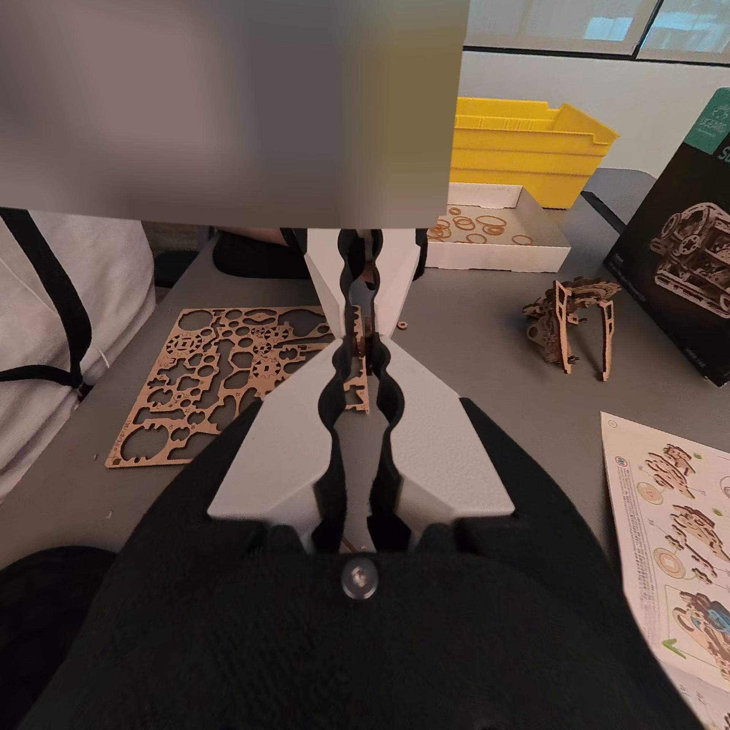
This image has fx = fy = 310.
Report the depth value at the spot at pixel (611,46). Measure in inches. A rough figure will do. The spot at pixel (611,46) sits about 80 in away.
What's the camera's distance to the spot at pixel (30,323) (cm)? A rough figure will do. About 20 cm from the camera.
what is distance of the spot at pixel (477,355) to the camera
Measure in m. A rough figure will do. Looks like 0.29 m.
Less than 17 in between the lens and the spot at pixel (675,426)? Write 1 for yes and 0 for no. 1
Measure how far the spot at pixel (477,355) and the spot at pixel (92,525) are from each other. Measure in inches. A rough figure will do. Around 12 in.
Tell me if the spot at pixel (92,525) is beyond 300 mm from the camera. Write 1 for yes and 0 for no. 0
